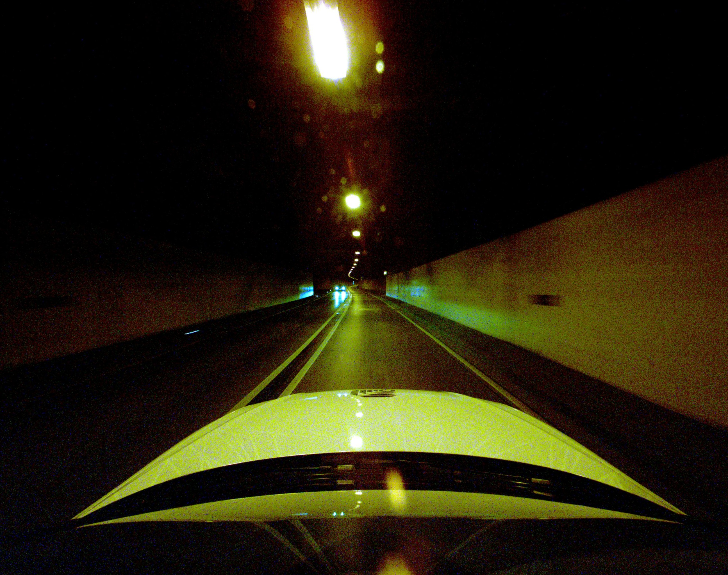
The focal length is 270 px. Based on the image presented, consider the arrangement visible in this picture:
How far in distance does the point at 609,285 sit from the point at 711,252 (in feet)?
3.93

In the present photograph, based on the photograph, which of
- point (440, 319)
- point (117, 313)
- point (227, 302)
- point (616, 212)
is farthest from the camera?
point (227, 302)

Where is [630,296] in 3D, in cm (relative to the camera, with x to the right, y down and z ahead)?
(340, 13, 355)

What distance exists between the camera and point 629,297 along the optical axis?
140 inches

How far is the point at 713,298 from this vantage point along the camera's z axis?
268 cm

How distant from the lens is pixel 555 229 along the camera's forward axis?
500cm

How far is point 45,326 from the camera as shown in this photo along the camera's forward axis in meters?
5.20

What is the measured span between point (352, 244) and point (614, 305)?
21.9m

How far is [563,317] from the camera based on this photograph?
15.7ft

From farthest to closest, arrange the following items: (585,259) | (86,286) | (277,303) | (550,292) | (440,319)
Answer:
(277,303) > (440,319) > (86,286) > (550,292) > (585,259)

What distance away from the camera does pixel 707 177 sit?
272 cm

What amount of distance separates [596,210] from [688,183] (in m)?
1.19

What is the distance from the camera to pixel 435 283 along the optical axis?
1336 cm

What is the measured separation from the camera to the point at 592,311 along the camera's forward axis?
4159mm

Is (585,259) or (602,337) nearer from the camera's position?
(602,337)

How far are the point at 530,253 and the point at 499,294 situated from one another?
1579mm

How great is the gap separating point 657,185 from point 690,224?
2.04ft

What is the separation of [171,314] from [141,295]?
1346 mm

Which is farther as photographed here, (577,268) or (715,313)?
(577,268)

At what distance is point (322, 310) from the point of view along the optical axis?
16323mm

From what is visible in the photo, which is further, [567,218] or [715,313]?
[567,218]

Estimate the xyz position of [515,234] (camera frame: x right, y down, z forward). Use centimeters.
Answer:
(343, -120, 640)

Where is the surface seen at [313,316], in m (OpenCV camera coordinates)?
(-2.64, 1.45, 13.00)
